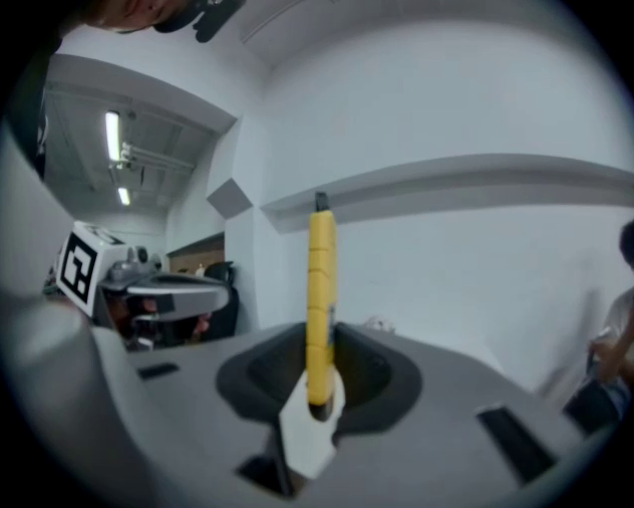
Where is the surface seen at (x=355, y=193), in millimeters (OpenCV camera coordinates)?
(179, -283, 659)

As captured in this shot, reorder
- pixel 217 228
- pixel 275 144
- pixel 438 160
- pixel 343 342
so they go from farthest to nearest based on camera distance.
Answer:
pixel 217 228
pixel 275 144
pixel 438 160
pixel 343 342

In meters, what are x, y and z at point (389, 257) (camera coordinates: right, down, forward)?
(0.304, 0.016, 0.592)

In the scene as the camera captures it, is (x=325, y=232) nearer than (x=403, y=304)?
Yes

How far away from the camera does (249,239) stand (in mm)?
809

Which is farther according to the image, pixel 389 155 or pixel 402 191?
pixel 402 191

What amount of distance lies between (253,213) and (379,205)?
656mm

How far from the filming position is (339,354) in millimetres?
98

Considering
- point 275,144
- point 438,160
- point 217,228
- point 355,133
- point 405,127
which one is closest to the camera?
point 438,160

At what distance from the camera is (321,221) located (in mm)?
105

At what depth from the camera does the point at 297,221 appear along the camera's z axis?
85.0cm

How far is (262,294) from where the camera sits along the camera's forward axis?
0.81 meters

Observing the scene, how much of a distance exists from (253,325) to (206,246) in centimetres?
157.0

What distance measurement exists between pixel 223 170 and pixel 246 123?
0.33 metres

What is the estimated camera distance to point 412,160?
0.40 meters

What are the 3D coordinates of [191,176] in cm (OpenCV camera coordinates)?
(-229.1, -139.4, 208.4)

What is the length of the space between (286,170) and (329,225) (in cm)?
74.2

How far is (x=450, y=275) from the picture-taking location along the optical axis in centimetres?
45.8

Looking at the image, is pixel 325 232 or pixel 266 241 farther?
pixel 266 241

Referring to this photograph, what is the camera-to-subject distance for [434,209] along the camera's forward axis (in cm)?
48.3

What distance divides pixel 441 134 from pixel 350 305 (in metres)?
0.79

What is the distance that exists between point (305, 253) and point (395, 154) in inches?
24.50

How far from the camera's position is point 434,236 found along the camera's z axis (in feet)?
1.61
